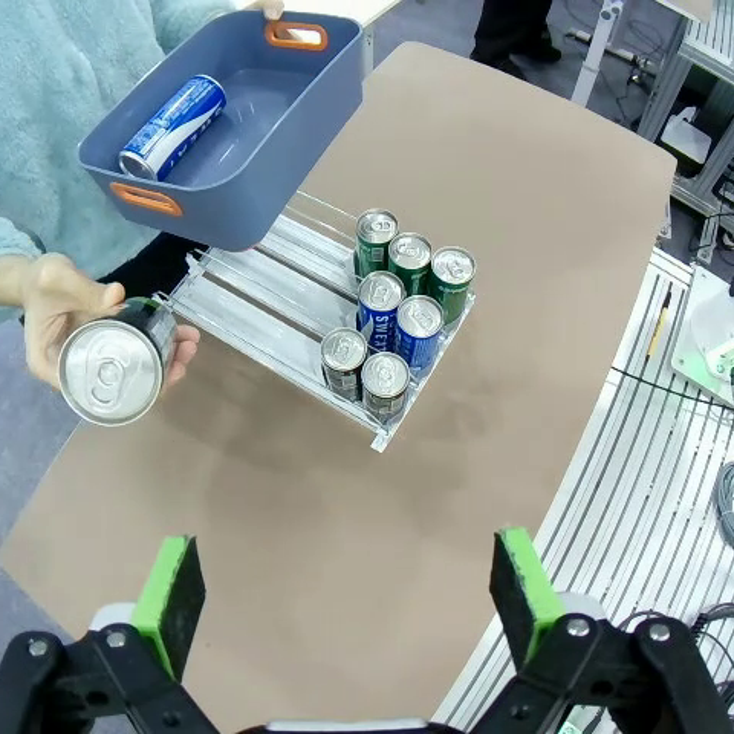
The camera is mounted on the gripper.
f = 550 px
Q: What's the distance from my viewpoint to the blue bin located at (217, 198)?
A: about 43.9cm
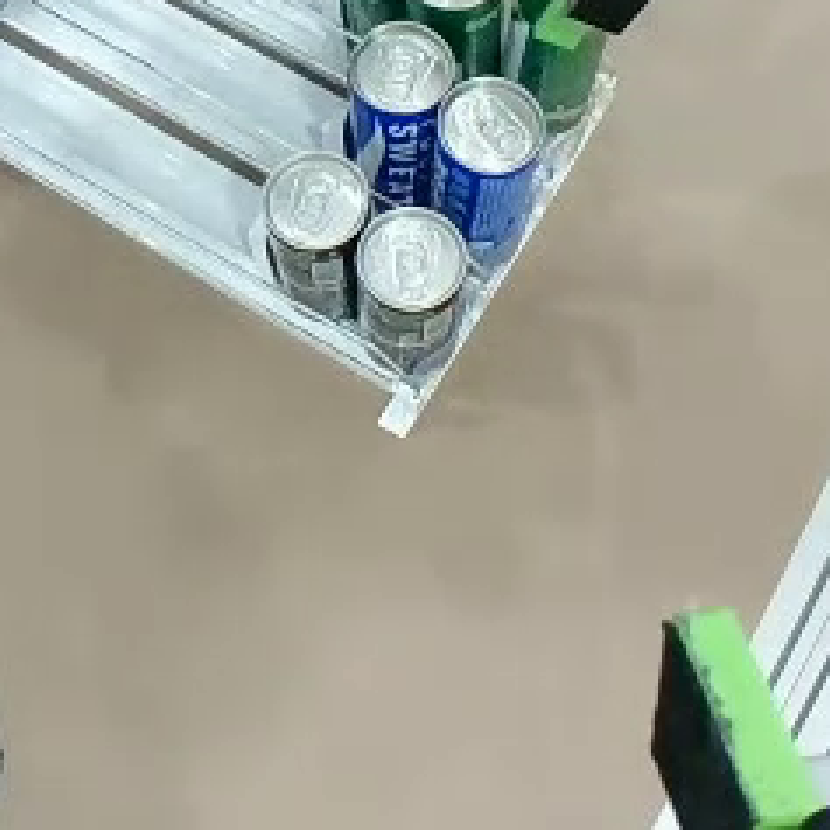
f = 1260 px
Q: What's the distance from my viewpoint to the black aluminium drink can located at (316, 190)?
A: about 60.1cm
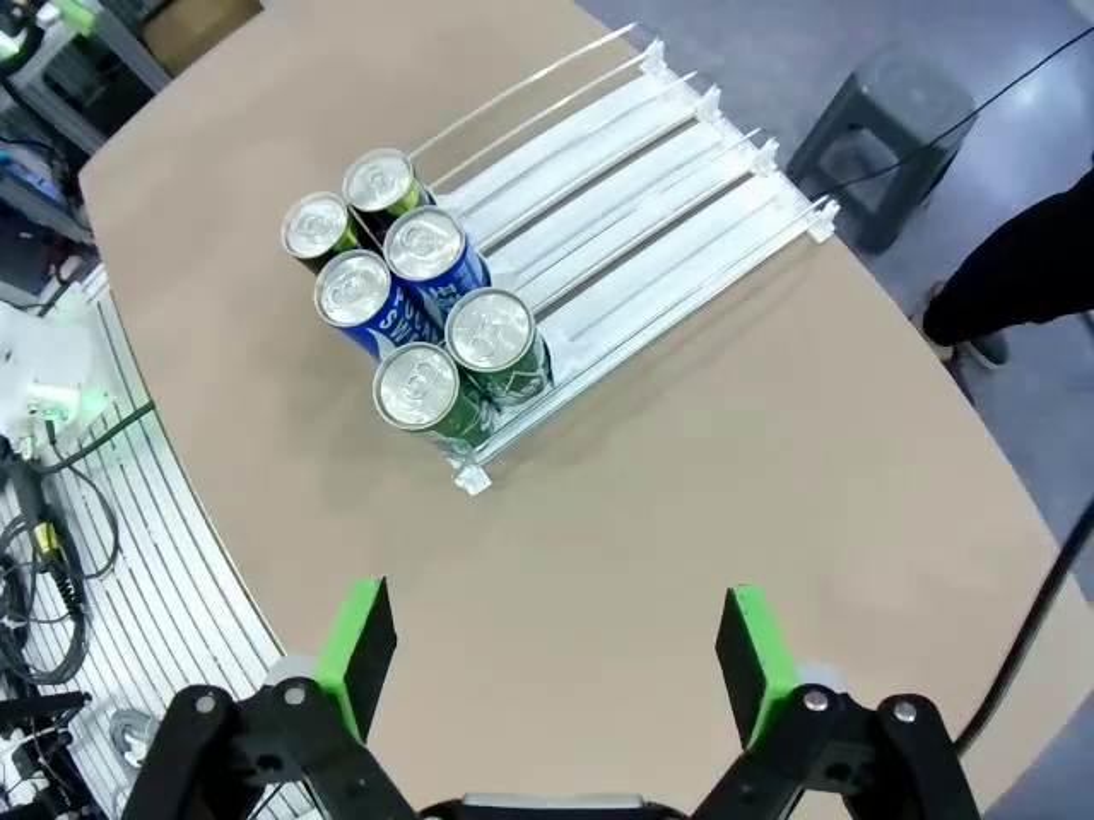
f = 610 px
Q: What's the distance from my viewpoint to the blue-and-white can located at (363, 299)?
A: about 36.1cm
